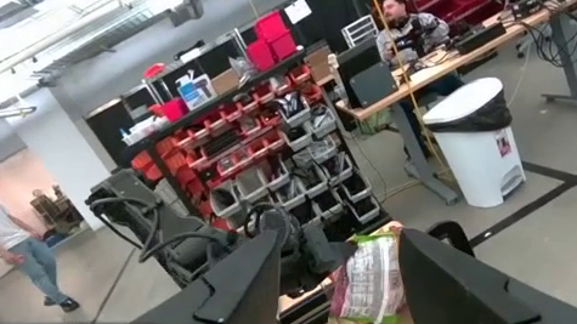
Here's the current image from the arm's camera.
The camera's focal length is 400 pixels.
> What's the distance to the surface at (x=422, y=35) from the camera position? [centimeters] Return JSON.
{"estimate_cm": 265.1}
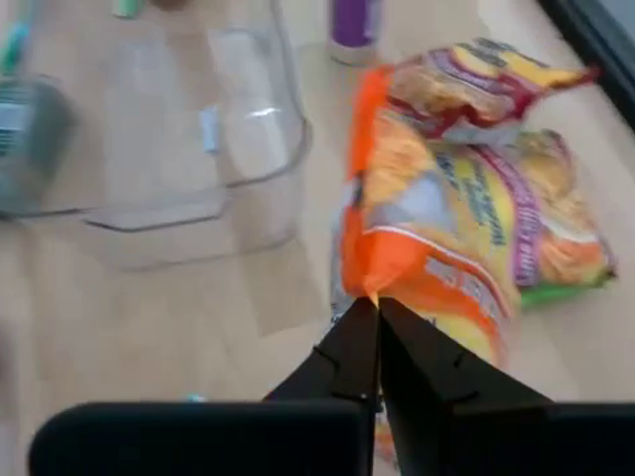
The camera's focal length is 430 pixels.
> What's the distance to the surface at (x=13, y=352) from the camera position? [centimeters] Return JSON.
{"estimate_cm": 28.5}
